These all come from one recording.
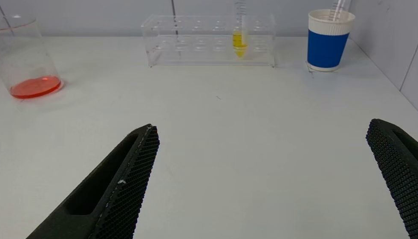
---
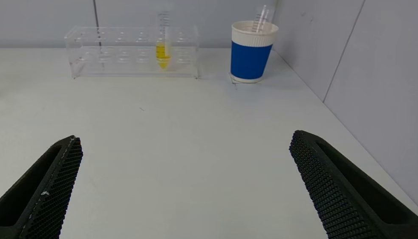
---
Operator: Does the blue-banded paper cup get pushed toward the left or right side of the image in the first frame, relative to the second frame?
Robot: Right.
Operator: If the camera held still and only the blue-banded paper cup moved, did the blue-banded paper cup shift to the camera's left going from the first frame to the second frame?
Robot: Yes.
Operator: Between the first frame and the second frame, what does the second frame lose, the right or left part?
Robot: Left.
